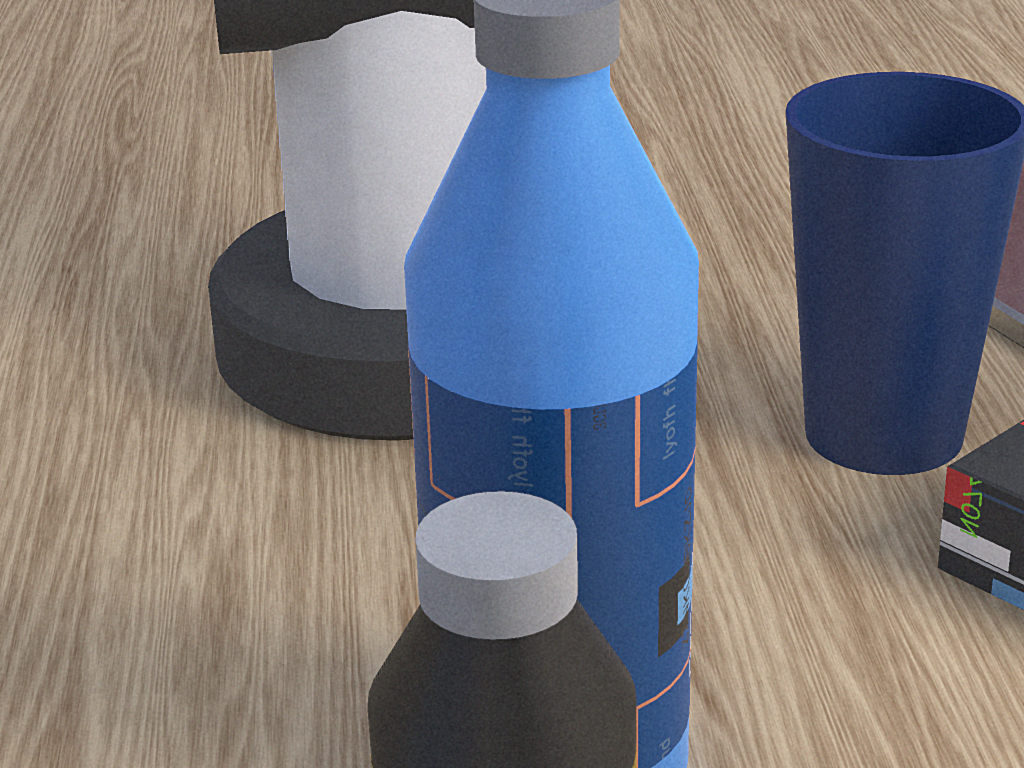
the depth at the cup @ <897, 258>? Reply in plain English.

It's roughly 58.1 centimeters from the lens.

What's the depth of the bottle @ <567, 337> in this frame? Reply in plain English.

The bottle @ <567, 337> sits about 41.8 centimeters away.

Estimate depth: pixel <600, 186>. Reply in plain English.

About 41.7 centimeters.

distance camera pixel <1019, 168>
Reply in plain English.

Pixel <1019, 168> sits about 58.4 centimeters away.

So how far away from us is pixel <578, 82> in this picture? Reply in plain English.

Roughly 41.3 centimeters.

